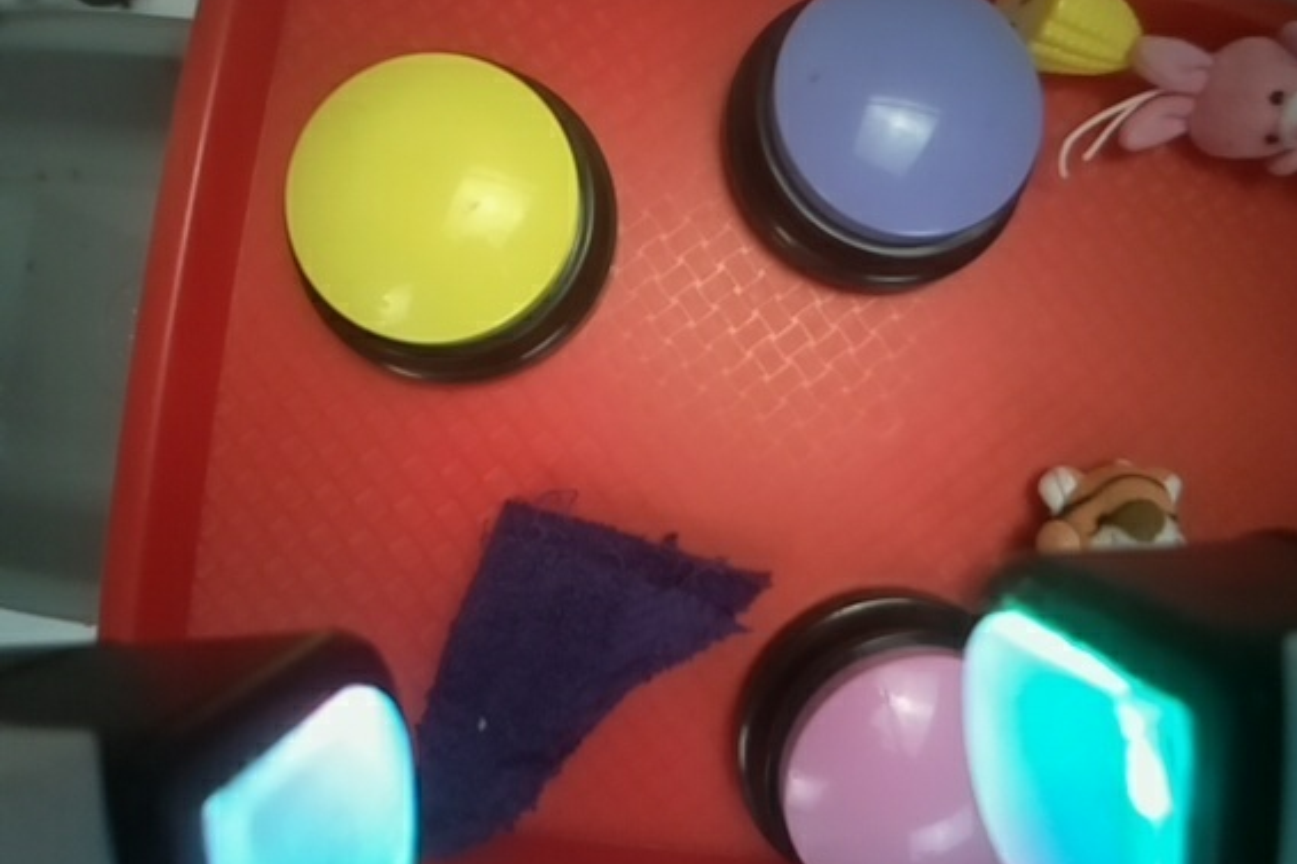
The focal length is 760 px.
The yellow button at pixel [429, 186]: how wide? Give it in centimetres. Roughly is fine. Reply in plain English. The yellow button at pixel [429, 186] measures 7 centimetres across.
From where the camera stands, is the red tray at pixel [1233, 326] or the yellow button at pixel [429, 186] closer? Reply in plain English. Between the red tray at pixel [1233, 326] and the yellow button at pixel [429, 186], the one closer to the camera is the yellow button.
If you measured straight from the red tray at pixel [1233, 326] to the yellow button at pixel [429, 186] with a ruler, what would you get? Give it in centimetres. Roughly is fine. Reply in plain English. The yellow button at pixel [429, 186] lies at a distance from the red tray at pixel [1233, 326] of about 24 centimetres.
